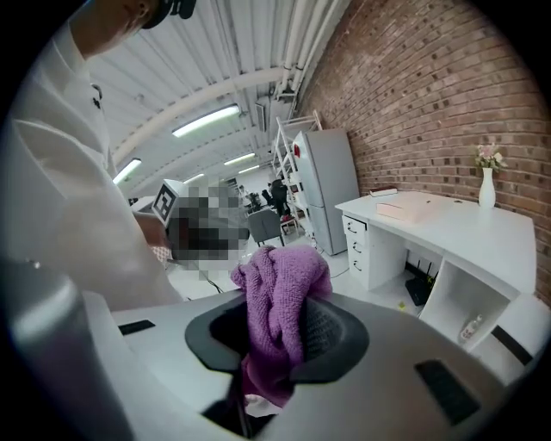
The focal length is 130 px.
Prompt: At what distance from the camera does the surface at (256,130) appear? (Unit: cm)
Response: 345.1 cm.

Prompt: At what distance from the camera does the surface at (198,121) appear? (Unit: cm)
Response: 168.7 cm.

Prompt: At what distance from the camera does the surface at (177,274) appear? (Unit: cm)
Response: 239.2 cm.

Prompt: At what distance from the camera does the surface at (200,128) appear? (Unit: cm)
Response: 246.0 cm.

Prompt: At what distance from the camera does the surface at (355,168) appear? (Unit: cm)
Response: 144.5 cm.

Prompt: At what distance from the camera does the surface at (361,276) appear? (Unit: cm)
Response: 103.3 cm.

